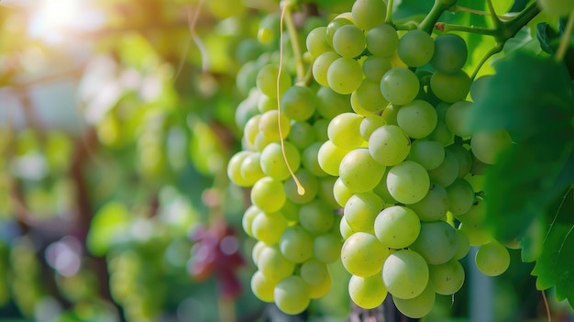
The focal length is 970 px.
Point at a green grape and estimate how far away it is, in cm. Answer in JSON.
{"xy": [405, 273], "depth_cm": 37.8}
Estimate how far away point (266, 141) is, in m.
0.46
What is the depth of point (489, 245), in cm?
42.0
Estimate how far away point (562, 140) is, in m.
0.34
